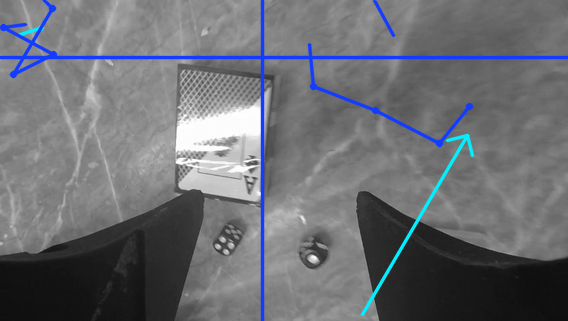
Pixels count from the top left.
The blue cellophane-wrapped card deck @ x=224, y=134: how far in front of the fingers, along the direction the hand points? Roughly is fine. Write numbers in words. six centimetres
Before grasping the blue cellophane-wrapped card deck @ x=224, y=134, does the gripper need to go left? yep
